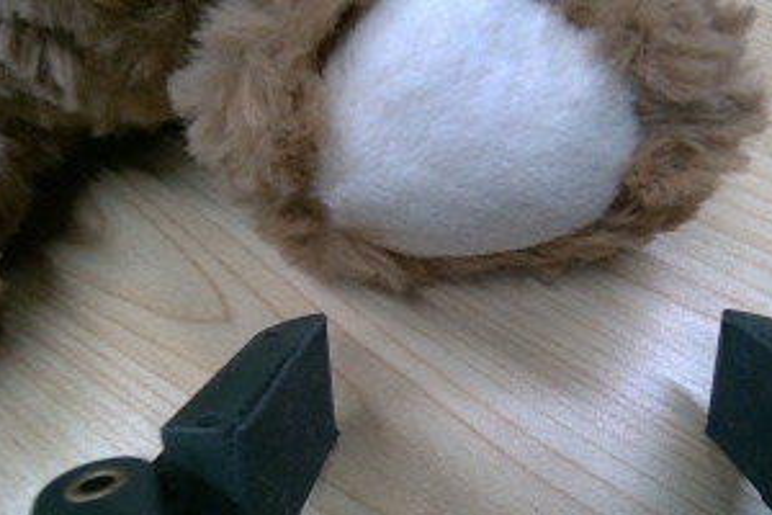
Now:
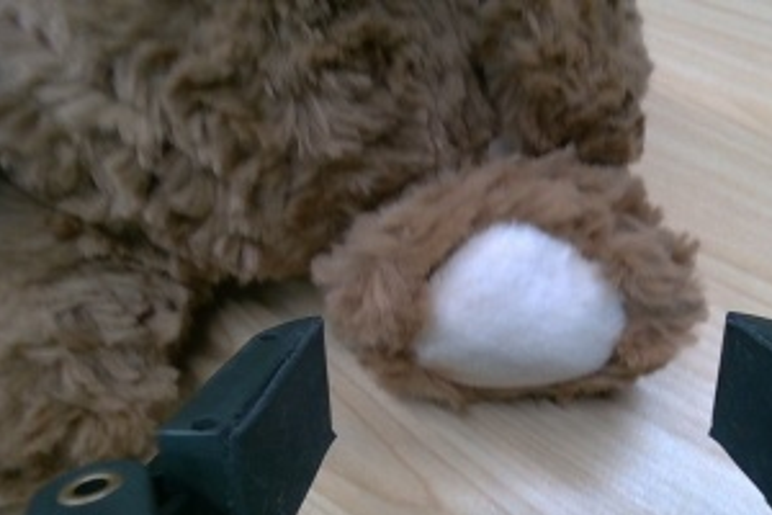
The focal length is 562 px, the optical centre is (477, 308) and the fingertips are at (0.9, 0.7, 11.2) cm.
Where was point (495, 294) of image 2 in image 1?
[427, 90]
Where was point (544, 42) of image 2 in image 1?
out of view
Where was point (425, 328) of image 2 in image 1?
[325, 155]
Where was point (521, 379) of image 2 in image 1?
[484, 240]
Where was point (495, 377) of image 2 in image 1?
[445, 237]
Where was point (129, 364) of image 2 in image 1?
out of view
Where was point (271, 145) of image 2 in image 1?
out of view
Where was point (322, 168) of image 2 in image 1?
out of view
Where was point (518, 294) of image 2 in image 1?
[465, 88]
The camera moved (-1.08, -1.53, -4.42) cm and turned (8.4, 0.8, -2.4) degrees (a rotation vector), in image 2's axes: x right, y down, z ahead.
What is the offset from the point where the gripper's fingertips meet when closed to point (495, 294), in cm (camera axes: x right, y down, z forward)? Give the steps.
Match in image 1: (427, 90)
Lens distortion: small
Without the rotation = (427, 90) rotated by (-8.4, -0.8, 2.4) degrees = (429, 178)
Shift in y = 178 - 294 = -116 px
Pixels from centre = 178 - 308 = -130 px
Depth = (focal length * move down - pixels from centre * move ahead) / shift = (562 * (-1.53) - (-130) * (-4.42)) / (-116) = (-859.86 - 574.6) / (-116) = -1434.46 / (-116) = 12.4 cm
Right of the camera = (x - centre x) * depth / focal length = (495 - 477) * 12.4 / 562 = 0.4 cm
Down from the camera = (y - centre y) * depth / focal length = (294 - 308) * 12.4 / 562 = -0.3 cm
From the fingertips = (right, down, depth) - fingertips = (0.4, -0.3, 12.4) - (0.9, 0.7, 11.2) = (-0.5, -1.0, 1.2) cm
Would closing now pinch that exact spot? maybe
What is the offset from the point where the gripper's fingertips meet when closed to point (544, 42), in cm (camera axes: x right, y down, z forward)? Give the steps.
Match in image 1: out of view, so can't triangulate
Depth ≈ 12.7 cm
Right of the camera = (x - centre x) * depth / focal length = (544 - 477) * 12.7 / 562 = 1.5 cm
Down from the camera = (y - centre y) * depth / focal length = (42 - 308) * 12.7 / 562 = -6.0 cm
From the fingertips = (right, down, depth) - fingertips = (1.5, -6.0, 12.7) - (0.9, 0.7, 11.2) = (0.6, -6.7, 1.5) cm
Would closing now pinch that exact spot? no
